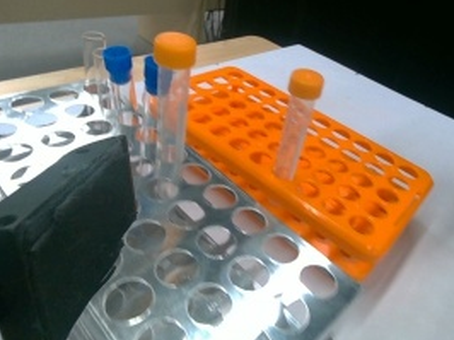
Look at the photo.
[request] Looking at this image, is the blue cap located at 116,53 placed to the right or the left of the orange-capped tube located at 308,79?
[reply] Left.
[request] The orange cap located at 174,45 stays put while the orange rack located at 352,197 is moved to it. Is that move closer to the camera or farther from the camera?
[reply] Closer.
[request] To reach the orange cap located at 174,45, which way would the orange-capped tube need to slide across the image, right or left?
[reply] Left.
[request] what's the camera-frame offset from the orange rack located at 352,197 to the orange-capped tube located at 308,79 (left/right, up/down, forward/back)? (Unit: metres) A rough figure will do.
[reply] Left by 0.04 m / up by 0.08 m / back by 0.05 m.
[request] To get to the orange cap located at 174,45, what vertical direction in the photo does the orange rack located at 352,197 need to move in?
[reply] Up.
